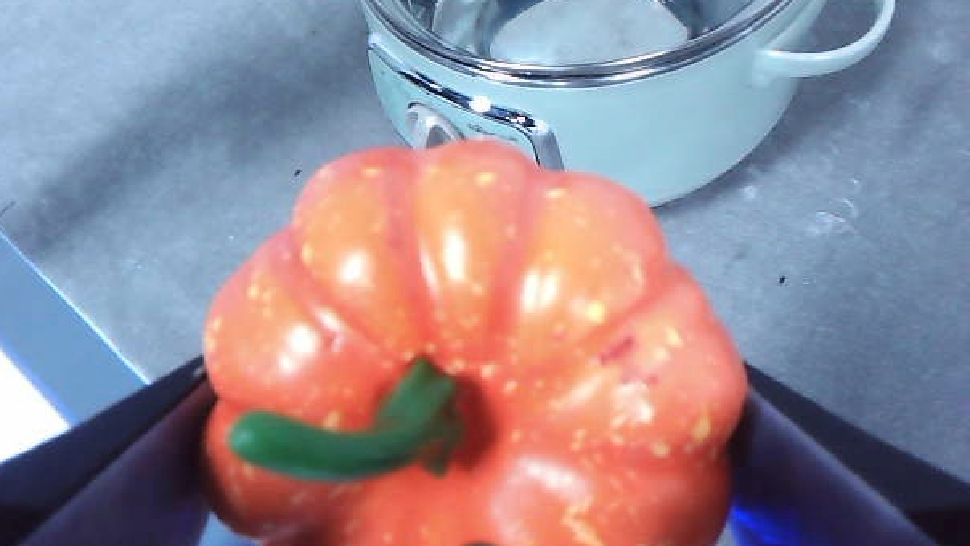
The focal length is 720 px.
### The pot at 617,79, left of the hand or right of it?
right

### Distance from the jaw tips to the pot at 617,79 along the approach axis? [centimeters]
19.6

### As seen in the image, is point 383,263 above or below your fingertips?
Above.

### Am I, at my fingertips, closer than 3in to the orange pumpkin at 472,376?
Yes.

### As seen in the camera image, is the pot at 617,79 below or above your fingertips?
Above.

